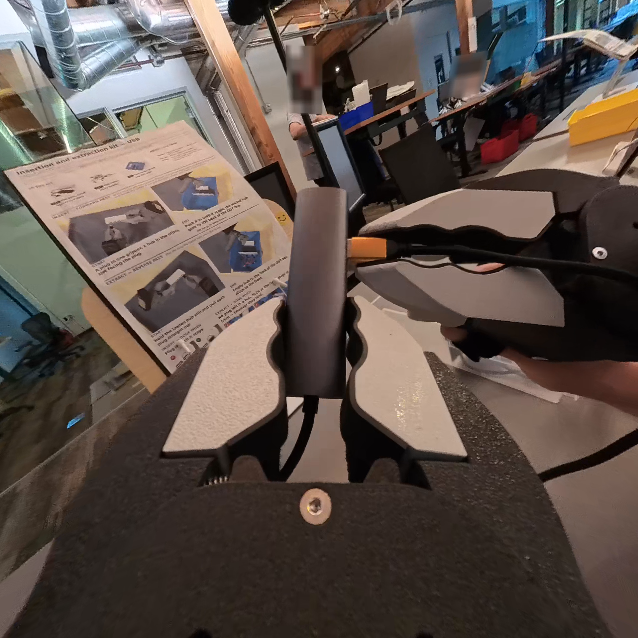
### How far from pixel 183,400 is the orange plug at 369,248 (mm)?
105 millimeters.

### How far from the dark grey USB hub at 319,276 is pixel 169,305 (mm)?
341 millimeters.

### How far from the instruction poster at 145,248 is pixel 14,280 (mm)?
7069 millimeters.

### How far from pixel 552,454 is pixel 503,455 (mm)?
335 millimeters.

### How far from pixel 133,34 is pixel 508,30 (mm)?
6069 millimeters.

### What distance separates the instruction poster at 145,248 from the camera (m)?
0.385 meters.

